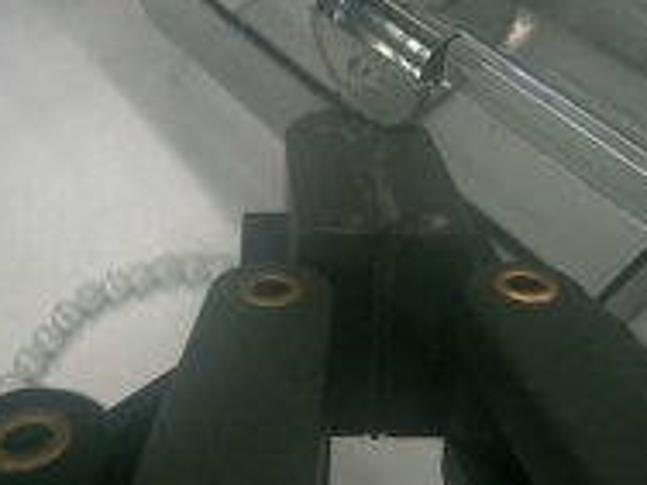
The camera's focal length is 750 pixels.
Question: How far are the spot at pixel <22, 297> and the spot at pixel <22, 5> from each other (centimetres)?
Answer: 9.5 centimetres

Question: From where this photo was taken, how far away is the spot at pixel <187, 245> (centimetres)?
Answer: 15.6 centimetres

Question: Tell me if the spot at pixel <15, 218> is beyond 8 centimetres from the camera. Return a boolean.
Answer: true

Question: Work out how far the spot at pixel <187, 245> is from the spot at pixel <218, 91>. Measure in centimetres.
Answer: 4.2 centimetres

